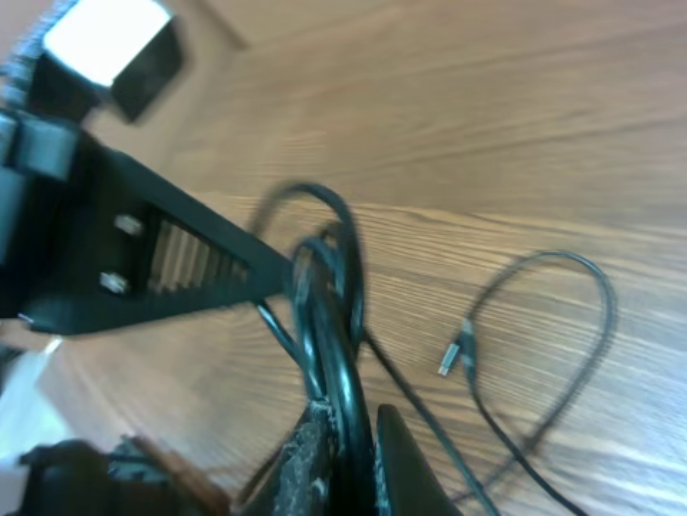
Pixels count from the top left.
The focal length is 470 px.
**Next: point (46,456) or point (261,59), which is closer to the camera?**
Point (46,456).

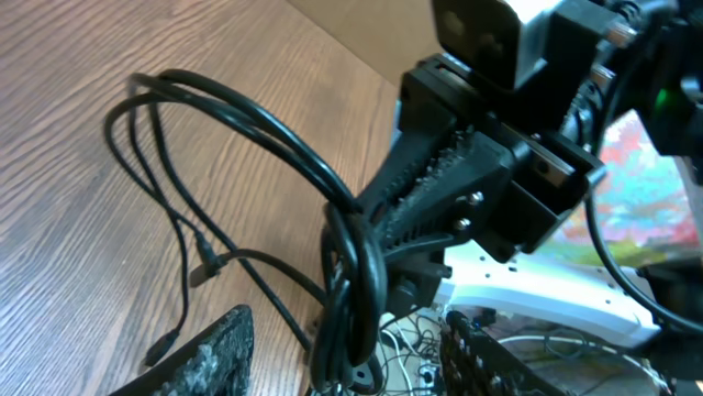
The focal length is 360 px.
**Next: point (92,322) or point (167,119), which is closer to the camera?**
Point (92,322).

